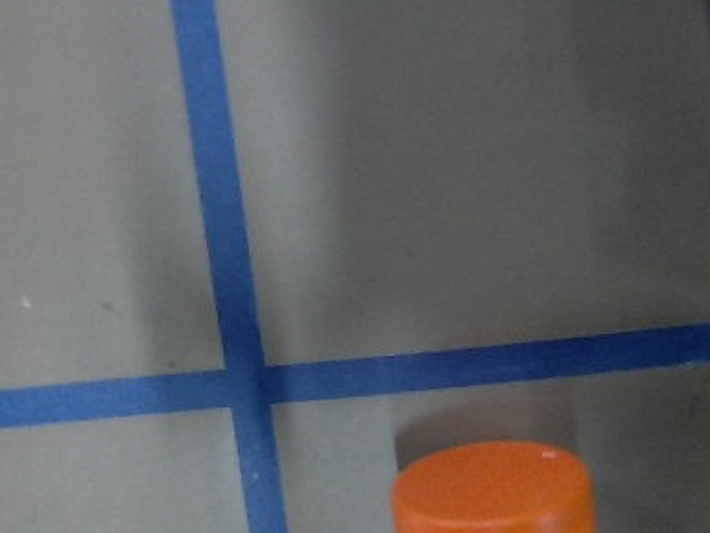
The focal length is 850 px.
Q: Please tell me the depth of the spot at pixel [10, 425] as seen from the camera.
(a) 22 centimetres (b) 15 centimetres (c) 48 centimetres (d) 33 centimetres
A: a
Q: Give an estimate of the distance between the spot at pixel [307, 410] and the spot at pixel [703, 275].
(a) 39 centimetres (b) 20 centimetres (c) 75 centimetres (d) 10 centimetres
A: d
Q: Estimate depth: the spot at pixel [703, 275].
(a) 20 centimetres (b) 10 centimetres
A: a
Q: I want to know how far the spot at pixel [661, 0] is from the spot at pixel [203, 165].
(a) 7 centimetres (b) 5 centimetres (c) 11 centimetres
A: c
